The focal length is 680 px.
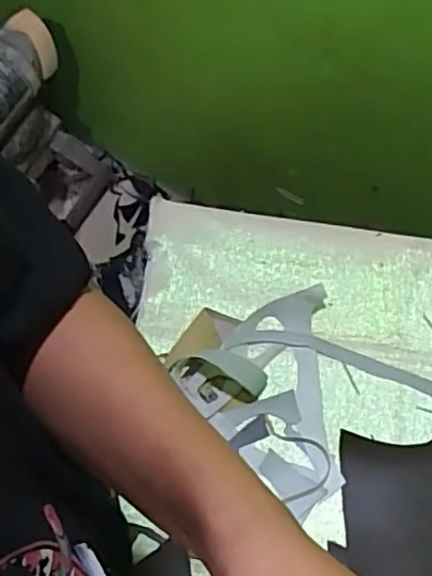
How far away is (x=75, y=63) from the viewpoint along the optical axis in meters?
1.483

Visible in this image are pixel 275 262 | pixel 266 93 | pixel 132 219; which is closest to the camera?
pixel 275 262

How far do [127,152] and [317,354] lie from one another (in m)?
0.963

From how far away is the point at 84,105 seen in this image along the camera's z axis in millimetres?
1577

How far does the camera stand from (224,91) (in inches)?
51.45

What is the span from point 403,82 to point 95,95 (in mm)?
721

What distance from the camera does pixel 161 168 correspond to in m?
1.598

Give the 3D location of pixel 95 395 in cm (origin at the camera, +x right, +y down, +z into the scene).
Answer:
(-6.4, 5.8, 35.8)

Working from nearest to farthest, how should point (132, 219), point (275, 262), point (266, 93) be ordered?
point (275, 262) → point (266, 93) → point (132, 219)

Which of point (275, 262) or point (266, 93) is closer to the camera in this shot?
point (275, 262)

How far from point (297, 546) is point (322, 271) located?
58.5 cm

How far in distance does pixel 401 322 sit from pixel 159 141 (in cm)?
85.9

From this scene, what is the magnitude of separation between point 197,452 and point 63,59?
4.323 ft

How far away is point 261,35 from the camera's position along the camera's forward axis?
1.176 metres

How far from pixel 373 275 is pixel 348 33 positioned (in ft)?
1.357

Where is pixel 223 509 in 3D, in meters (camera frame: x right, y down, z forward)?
(0.003, 0.098, 0.289)

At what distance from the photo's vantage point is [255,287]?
0.839 metres

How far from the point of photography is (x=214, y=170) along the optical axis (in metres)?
1.465

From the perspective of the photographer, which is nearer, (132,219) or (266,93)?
(266,93)

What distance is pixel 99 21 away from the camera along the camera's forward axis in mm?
1356

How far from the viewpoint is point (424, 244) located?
33.07 inches

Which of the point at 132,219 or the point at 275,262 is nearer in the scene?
the point at 275,262

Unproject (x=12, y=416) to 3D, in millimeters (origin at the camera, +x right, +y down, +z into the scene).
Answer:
(-108, 69, 355)
